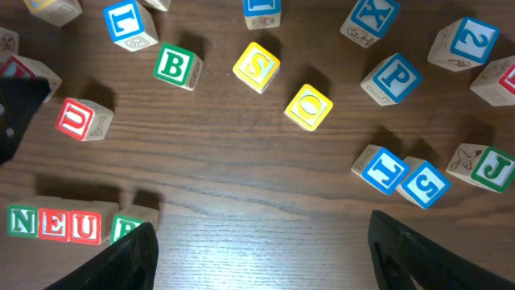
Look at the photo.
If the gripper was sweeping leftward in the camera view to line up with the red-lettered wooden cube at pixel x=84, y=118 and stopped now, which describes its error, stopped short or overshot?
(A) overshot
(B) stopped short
(B) stopped short
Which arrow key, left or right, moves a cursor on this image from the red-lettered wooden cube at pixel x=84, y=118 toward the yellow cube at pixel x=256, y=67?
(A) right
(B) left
(A) right
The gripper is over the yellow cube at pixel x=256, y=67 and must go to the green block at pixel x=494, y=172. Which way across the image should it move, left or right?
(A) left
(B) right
(B) right
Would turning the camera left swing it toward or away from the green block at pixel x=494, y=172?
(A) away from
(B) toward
(A) away from
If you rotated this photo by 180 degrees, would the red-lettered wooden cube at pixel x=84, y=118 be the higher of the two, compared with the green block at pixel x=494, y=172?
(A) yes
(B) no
(B) no
